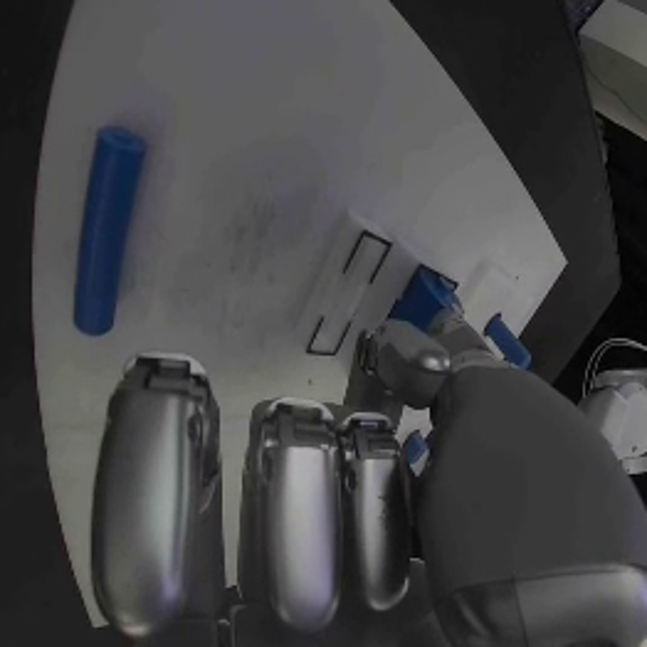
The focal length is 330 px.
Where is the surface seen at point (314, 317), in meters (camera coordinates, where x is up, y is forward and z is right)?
(0.002, 0.156, -0.004)

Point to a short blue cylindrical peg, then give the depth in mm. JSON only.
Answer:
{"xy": [109, 225], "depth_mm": 88}

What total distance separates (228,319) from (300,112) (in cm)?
7.3

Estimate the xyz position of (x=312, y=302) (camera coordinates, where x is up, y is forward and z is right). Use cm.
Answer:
(0.8, 15.7, -0.5)

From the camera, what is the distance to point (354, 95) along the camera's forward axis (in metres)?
0.12

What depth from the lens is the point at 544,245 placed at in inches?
9.60

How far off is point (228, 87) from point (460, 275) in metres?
0.17

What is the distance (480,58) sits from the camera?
0.13 m

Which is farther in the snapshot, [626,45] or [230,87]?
[626,45]

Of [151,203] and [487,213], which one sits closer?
[151,203]

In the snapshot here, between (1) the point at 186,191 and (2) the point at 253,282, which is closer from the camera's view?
(1) the point at 186,191

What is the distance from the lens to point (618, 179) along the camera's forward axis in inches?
38.97

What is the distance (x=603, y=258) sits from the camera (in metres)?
0.35

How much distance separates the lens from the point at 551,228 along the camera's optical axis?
236 mm

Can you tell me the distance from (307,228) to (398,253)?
0.146ft

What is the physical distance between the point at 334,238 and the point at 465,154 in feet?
0.26

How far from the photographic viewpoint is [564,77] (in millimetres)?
154

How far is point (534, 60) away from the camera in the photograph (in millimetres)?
139
